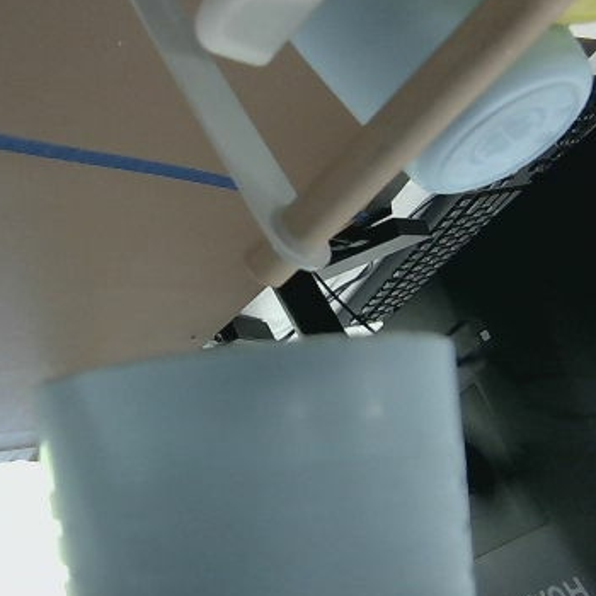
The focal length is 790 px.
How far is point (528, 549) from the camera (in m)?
0.625
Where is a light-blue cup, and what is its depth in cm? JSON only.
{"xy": [254, 521], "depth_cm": 9.6}
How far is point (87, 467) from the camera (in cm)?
10.5
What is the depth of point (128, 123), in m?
0.405
